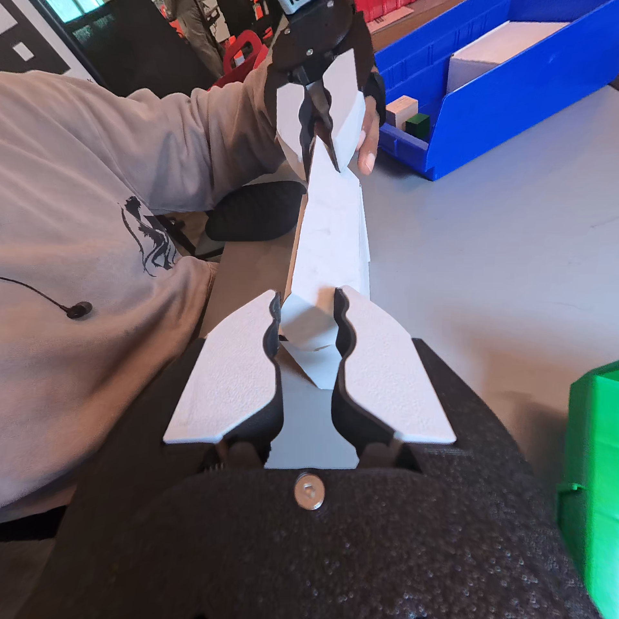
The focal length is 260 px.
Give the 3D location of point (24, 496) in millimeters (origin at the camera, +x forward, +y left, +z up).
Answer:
(244, 267, -176)

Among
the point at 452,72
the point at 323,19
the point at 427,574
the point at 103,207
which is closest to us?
the point at 427,574

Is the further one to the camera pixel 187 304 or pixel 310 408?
pixel 187 304

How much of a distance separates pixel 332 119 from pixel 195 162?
0.984 feet

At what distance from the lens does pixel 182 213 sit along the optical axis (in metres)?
2.105

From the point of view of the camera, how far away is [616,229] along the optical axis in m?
0.238

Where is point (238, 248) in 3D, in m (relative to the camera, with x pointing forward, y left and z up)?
(0.415, 0.113, 0.098)

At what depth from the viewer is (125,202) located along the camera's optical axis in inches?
13.53

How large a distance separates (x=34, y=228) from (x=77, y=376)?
15.0 centimetres

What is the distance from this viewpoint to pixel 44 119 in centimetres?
28.7

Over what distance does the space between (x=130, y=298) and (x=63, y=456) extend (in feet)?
0.532

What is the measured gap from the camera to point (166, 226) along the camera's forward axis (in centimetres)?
79.2

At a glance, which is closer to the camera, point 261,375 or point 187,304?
point 261,375

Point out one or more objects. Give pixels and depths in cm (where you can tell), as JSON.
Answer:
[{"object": "dark green cube", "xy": [417, 123], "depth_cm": 38.7}, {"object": "white box", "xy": [496, 57]}, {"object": "blue bin", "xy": [502, 100], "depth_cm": 29.3}, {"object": "wooden cube", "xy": [400, 109], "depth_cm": 40.0}]

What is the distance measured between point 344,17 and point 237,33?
16.148ft

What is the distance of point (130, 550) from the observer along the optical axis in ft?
0.139

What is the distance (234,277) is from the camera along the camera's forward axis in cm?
38.0

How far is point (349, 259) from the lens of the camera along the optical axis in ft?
0.548
